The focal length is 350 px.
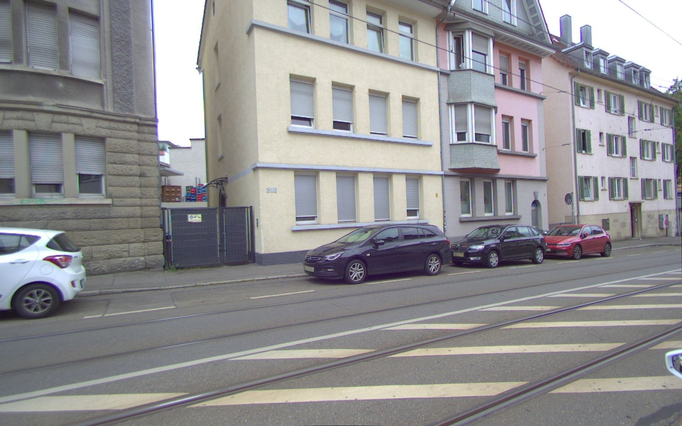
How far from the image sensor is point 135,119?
1020cm

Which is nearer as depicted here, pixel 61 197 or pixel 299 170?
pixel 61 197

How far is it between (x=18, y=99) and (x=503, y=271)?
13523mm

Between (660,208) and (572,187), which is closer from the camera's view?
(572,187)

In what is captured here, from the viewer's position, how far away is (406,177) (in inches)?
602

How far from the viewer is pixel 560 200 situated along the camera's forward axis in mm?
22414

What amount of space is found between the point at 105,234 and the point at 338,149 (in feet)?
25.8

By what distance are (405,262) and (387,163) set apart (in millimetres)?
5868

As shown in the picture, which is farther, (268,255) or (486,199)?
(486,199)

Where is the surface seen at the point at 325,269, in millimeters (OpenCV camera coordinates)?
(-457, 1278, 8682)

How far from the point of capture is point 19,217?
8579mm

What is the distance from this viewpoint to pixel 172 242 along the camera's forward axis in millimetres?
10869

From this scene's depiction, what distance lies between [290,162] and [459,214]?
9.03m

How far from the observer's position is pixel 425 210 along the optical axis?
15.5 metres

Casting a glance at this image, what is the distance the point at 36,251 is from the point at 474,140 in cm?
1582

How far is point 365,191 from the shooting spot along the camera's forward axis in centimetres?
1384

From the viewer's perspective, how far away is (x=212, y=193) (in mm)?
18312

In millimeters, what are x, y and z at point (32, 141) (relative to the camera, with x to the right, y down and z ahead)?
(-7893, -1801, 8878)

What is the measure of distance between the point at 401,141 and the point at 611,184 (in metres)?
19.5

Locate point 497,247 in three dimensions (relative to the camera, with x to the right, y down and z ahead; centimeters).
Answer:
(531, 107, 1206)

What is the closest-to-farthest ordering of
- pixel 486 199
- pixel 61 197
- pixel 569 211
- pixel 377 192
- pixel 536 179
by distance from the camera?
1. pixel 61 197
2. pixel 377 192
3. pixel 486 199
4. pixel 536 179
5. pixel 569 211

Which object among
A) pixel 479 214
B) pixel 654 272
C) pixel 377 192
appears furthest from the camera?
pixel 479 214

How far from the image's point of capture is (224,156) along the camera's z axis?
1563cm
